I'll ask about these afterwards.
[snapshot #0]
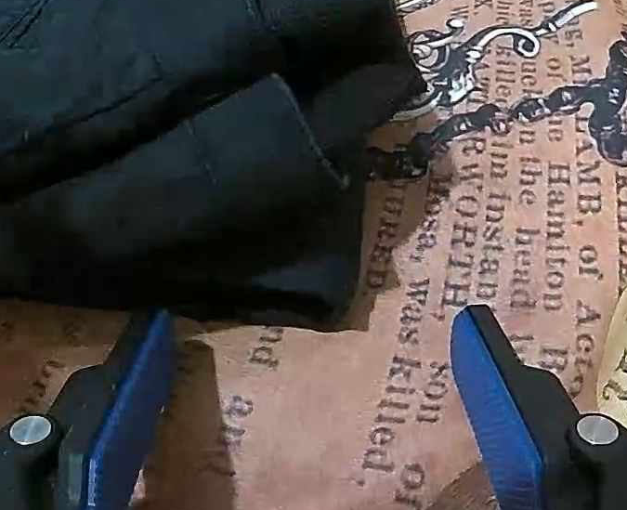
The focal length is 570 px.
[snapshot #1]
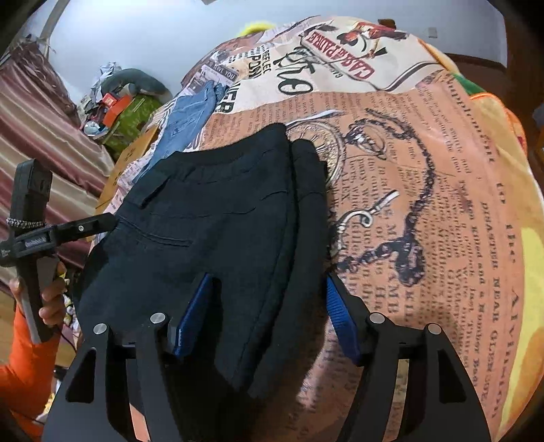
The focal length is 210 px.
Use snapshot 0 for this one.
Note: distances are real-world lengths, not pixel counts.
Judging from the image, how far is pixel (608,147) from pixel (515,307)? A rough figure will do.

59 millimetres

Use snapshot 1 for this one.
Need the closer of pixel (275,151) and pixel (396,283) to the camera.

pixel (396,283)

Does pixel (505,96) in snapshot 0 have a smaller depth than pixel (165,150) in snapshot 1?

yes

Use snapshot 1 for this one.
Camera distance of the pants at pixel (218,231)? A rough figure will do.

141 millimetres

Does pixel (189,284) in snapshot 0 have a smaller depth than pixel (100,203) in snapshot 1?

yes

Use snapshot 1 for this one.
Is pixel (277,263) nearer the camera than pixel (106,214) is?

yes

